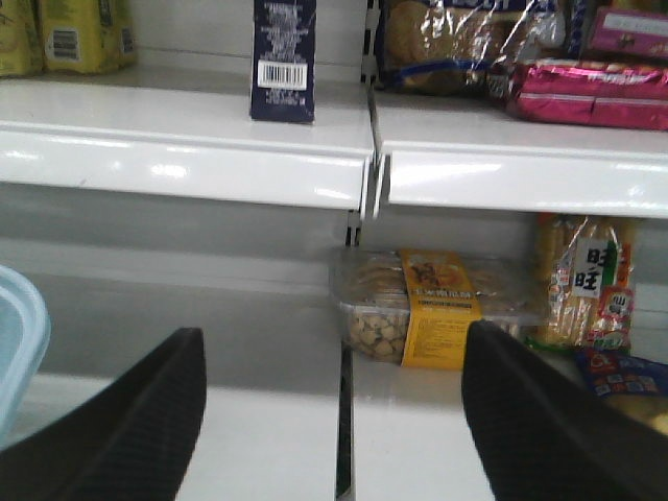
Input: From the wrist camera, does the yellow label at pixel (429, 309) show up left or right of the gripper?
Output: right
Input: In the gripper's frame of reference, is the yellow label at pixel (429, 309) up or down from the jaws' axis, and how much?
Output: down 19.6 centimeters
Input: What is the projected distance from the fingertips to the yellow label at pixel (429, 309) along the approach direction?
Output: around 36.6 centimeters
